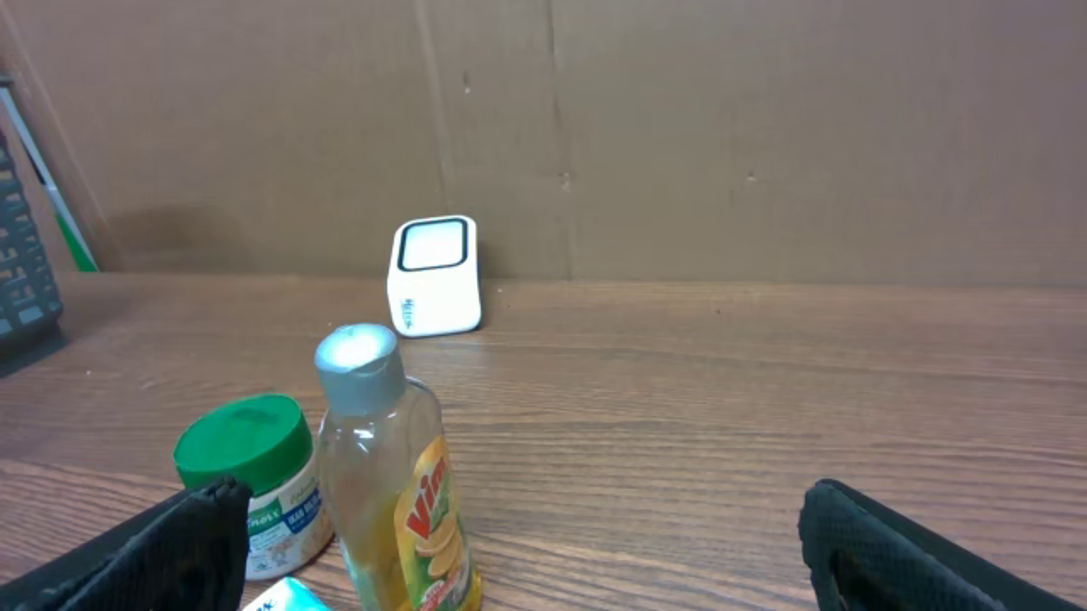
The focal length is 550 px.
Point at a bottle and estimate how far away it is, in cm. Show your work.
Pixel: (382, 452)
Opposite edges: (321, 489), (449, 459)
Size in the image = sqrt((449 - 321)^2 + (489 - 459)^2) = 131 px
True size: about 5.2 cm
Depth = focal length * true size / size in the image = 550 * 5.2 / 131 = 21.8 cm
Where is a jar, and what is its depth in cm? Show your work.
Pixel: (247, 442)
Opposite edges: (223, 408), (301, 564)
Size in the image = sqrt((301 - 223)^2 + (564 - 408)^2) = 174 px
True size: about 10.0 cm
Depth = focal length * true size / size in the image = 550 * 10.0 / 174 = 31.6 cm
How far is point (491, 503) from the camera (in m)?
0.346
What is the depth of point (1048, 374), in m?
0.403
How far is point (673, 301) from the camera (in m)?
0.574
